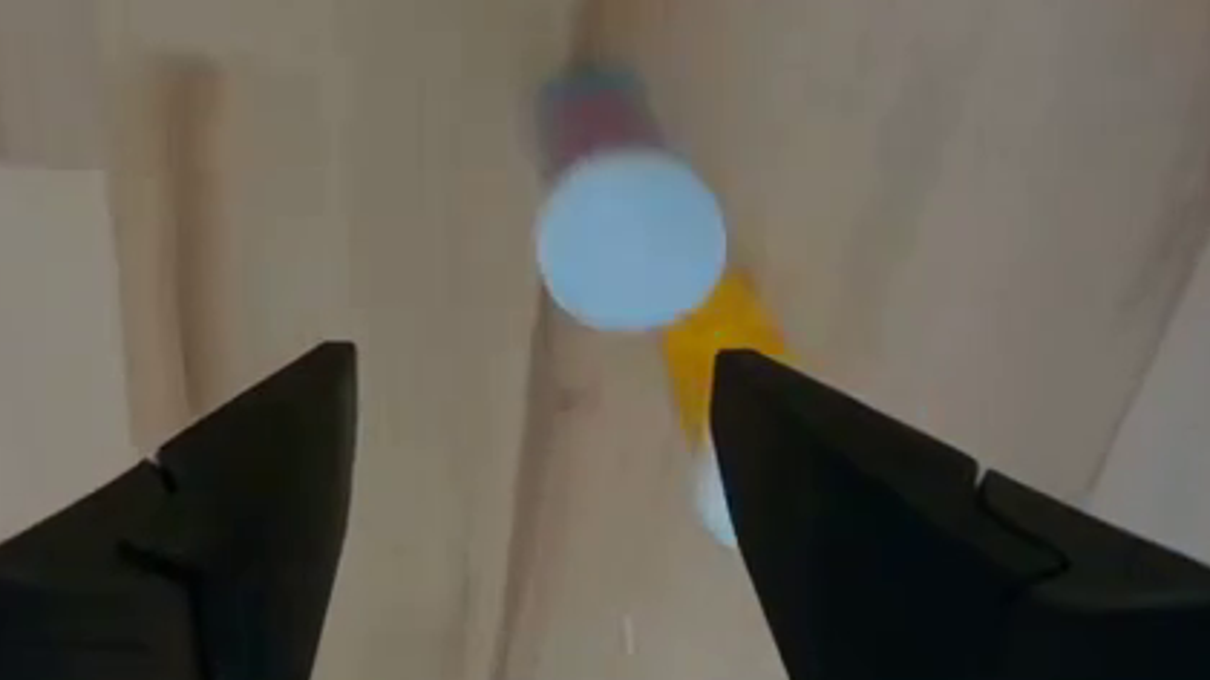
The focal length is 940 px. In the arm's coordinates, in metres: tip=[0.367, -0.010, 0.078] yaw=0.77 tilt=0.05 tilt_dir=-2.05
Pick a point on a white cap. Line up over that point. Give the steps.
White cap: at (629, 217)
Going straight down, the gripper lands at: (548, 317)
Gap right in the picture: about 0.010 m
Gap up in the picture: about 0.015 m
Picture right, in the arm's axes = (cos(yaw), sin(yaw)) = (cos(0.77), sin(0.77)) = (0.718, 0.696)
Picture up, in the arm's axes = (-sin(yaw), cos(yaw)) = (-0.696, 0.718)
Move = gap right * picture right + gap up * picture up = 0.010 * (0.718, 0.696) + 0.015 * (-0.696, 0.718) = (-0.003, 0.018) m
New position = tip + move = (0.367, -0.010) + (-0.003, 0.018) = (0.364, 0.008) m
Distance to move = sqrt((-0.003)^2 + 0.018^2) = 0.018 m
Lined up before moving (within 0.02 m)? 0.018 < 0.02, so yes
